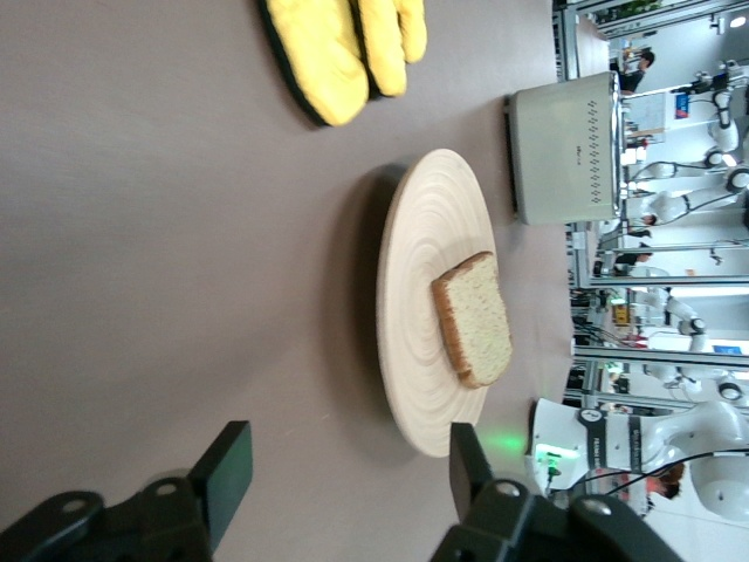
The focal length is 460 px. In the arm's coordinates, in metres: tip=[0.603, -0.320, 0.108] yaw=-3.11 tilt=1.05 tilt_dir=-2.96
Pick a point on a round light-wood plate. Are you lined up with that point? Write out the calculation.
Round light-wood plate: at (438, 225)
Going straight down, the gripper lands at: (153, 420)
Error right in the picture ≈ 0.313 m
Error up in the picture ≈ 0.139 m
Picture right, in the arm's axes = (cos(yaw), sin(yaw)) = (cos(-3.11), sin(-3.11)) = (-1.000, -0.032)
Picture up, in the arm's axes = (-sin(yaw), cos(yaw)) = (0.032, -1.000)
Move = error right · picture right + error up · picture up = 0.313 · (-1.000, -0.032) + 0.139 · (0.032, -1.000) = (-0.309, -0.149) m
Target = tip + move = (0.603, -0.320) + (-0.309, -0.149) = (0.294, -0.469) m
Length of the move = √((-0.309)² + (-0.149)²) = 0.343 m
Lined up (within 0.02 m)? 0.343 ≥ 0.02, so no
